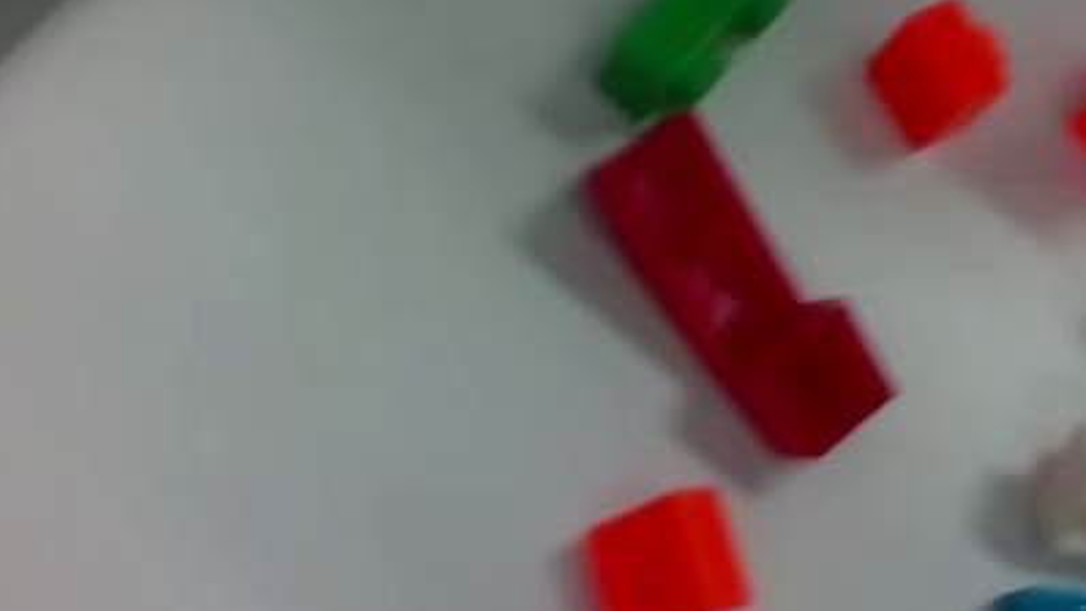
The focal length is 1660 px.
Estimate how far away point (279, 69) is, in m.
0.225
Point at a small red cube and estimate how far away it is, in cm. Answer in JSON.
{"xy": [937, 72], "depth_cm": 23.7}
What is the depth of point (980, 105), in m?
0.238
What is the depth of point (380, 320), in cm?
21.7
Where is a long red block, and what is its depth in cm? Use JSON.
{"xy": [792, 358], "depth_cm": 22.1}
